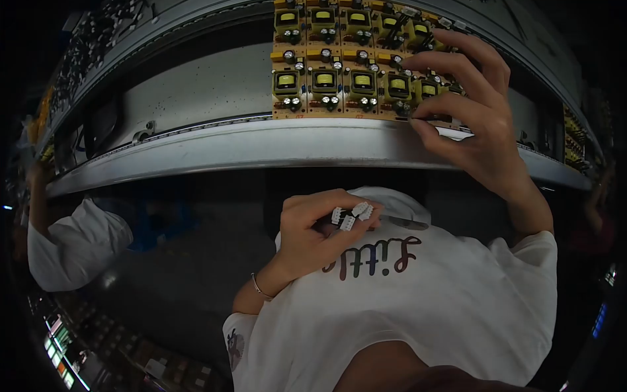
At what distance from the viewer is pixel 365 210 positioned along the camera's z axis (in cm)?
14.7

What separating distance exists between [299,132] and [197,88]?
246 millimetres

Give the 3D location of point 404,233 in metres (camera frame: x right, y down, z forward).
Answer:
(0.109, 0.044, 0.224)

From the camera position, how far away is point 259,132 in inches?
7.34

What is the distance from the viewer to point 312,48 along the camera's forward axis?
17.1 cm

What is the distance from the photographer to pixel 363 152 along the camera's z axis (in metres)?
0.189

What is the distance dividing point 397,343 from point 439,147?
6.37 inches

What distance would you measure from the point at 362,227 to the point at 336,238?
0.023 meters

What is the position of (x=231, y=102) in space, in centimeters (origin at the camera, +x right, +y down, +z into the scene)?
(-13.2, -15.2, 28.3)

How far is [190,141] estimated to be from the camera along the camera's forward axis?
18.9 cm

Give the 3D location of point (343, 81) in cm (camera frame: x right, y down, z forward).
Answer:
(2.9, -11.6, 18.1)

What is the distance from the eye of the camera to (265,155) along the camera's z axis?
0.191 meters

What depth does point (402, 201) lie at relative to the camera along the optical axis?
1.173 ft

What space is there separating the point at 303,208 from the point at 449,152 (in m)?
0.124

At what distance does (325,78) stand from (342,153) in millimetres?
74

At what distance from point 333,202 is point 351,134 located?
74 millimetres

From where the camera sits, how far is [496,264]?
15.2cm

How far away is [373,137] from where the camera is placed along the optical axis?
18.6 centimetres
